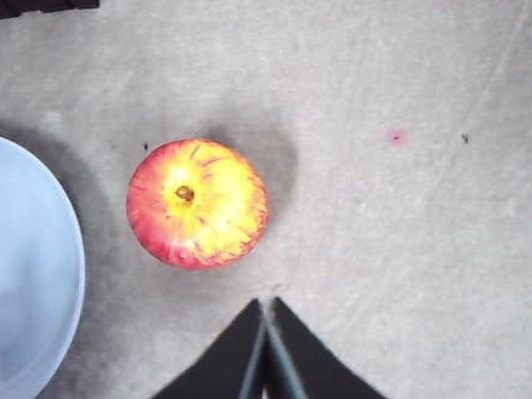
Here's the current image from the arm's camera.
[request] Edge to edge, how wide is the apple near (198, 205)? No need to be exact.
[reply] 8 centimetres
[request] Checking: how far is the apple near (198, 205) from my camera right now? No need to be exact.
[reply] 29 centimetres
